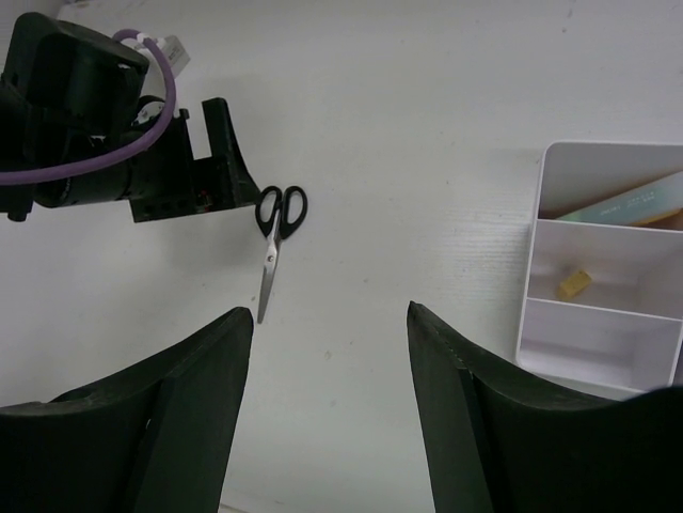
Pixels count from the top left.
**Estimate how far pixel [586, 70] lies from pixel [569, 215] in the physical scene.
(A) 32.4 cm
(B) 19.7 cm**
B

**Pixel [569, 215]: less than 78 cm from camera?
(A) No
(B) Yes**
B

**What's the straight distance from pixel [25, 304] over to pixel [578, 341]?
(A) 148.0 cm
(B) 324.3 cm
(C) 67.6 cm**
C

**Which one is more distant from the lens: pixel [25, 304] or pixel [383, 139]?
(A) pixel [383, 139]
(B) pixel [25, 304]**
B

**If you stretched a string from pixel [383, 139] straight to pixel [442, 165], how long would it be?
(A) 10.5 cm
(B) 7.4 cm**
B

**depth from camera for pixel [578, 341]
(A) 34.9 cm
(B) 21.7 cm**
A

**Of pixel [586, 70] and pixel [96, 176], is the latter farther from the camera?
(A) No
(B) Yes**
A

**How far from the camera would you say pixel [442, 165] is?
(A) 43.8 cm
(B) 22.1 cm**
A

